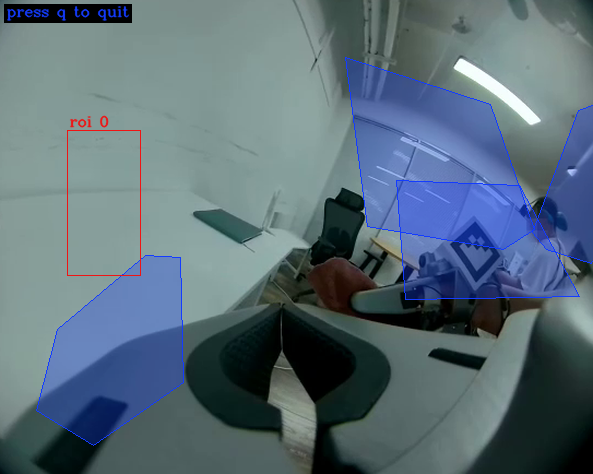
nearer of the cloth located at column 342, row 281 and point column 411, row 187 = The cloth located at column 342, row 281.
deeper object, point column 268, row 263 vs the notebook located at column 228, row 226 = The notebook located at column 228, row 226.
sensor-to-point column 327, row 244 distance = 1.5 m.
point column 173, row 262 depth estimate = 0.3 m.
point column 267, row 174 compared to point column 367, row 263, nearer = Point column 267, row 174.
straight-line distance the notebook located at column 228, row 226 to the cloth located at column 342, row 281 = 0.5 m.
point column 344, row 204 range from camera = 1.8 m.
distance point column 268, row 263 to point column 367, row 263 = 1.5 m.
